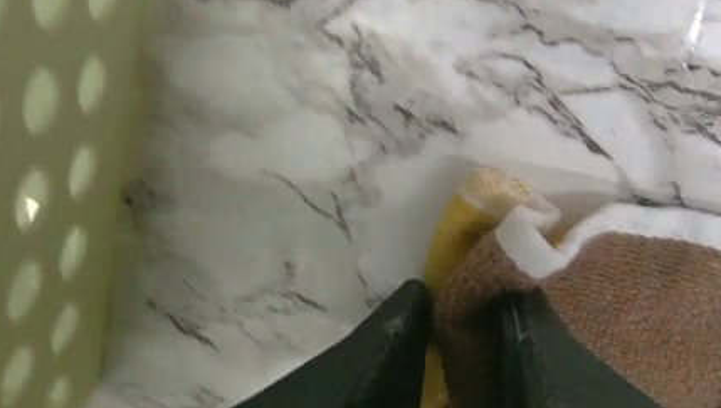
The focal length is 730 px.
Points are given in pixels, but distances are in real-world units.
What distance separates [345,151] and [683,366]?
0.084m

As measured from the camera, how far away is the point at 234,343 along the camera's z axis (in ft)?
0.530

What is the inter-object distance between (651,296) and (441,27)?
0.227 feet

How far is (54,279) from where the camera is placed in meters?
0.130

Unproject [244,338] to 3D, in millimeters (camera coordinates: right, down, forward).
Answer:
(-24, 28, 161)

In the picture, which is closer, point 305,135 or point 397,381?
point 397,381

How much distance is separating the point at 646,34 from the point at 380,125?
0.177ft

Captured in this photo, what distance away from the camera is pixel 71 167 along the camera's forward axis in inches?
4.97

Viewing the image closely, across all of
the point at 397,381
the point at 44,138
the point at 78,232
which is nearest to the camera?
the point at 397,381

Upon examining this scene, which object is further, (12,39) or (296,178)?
(296,178)

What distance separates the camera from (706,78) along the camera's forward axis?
131 mm

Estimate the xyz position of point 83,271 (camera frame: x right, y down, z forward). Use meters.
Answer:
(-0.049, 0.012, 0.142)

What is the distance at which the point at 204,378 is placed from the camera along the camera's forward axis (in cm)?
16.5

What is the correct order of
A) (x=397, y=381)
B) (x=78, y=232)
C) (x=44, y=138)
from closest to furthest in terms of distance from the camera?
(x=397, y=381), (x=44, y=138), (x=78, y=232)

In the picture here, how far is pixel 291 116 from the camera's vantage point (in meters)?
0.146

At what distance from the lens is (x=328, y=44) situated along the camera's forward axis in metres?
0.141

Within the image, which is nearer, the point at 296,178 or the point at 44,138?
the point at 44,138

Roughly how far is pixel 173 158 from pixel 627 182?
0.090 m

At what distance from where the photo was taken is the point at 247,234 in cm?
15.4

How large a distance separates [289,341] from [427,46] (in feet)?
0.225

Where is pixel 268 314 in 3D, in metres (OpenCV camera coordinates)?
(-0.018, 0.023, 0.159)

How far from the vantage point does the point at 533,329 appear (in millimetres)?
107

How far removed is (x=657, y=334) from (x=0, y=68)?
0.124m
